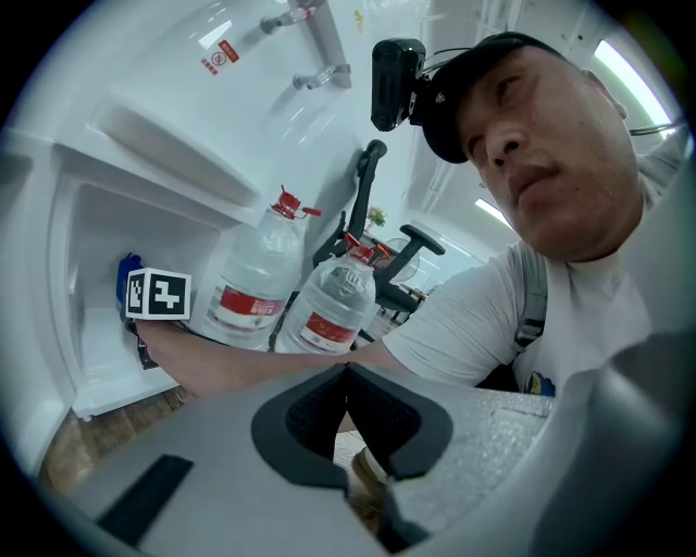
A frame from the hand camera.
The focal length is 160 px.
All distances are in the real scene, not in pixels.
**Question:** Calculate the distance from the spot at (x=426, y=286) to the spot at (x=208, y=225).
**Answer:** 15.2 ft.

**Question:** Calculate the distance from the spot at (x=409, y=181) to the spot at (x=448, y=194).
**Answer:** 4.8 ft.

**Question:** Calculate the distance from the spot at (x=497, y=237) to the spot at (x=471, y=238).
**Answer:** 2.5 ft.

**Question:** Tell me the distance from the viewpoint to the spot at (x=409, y=181).
**Answer:** 9.0 ft.

**Question:** Assess if the spot at (x=220, y=184) is at a larger distance from the camera than the spot at (x=448, y=194).
**Answer:** No.

**Question:** How far from the camera would you say the spot at (x=471, y=238) is?
**Answer:** 12.9 ft.

**Question:** what depth is the spot at (x=497, y=237) at
**Answer:** 11.7 ft.

